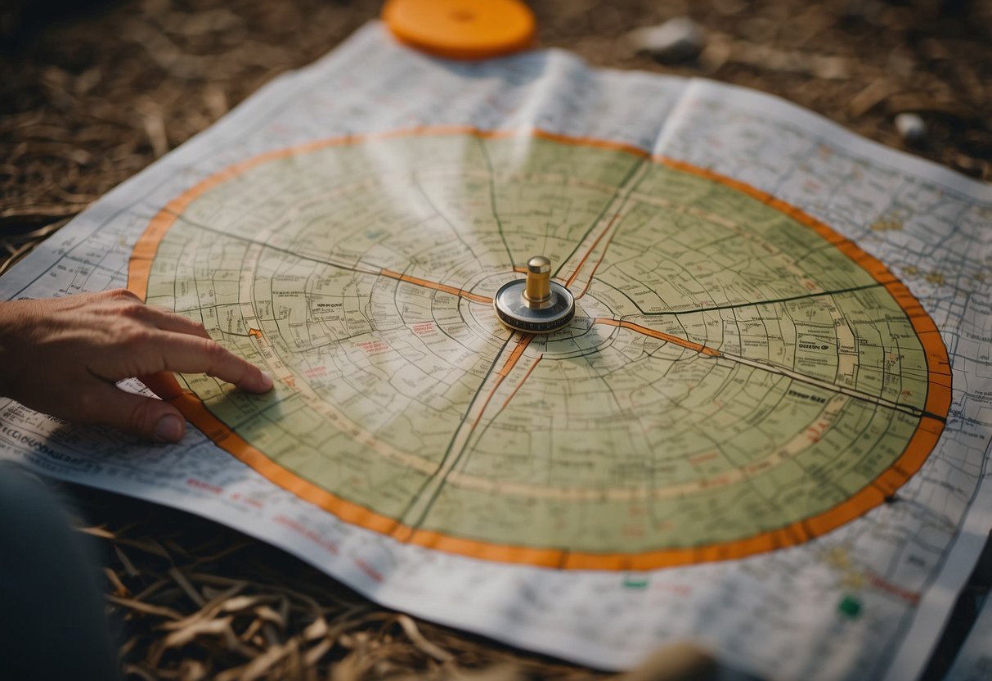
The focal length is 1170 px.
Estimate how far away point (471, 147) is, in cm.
94.4
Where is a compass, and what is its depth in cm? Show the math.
Pixel: (535, 301)
Opposite edges: (493, 304), (574, 297)
Apparent span = √((574 - 493)² + (304 - 297)²) = 81 px
Physical span ≈ 5.3 cm
Depth = focal length · physical span / apparent span = 1170 · 5.3 / 81 = 76.6 cm
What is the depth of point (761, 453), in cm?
69.8
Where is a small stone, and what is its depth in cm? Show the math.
Pixel: (669, 40)
Opposite edges: (627, 42), (706, 38)
Apparent span = √((706 - 627)² + (42 - 38)²) = 79 px
Physical span ≈ 7.7 cm
Depth = focal length · physical span / apparent span = 1170 · 7.7 / 79 = 114.0 cm
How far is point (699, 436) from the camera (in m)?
0.705
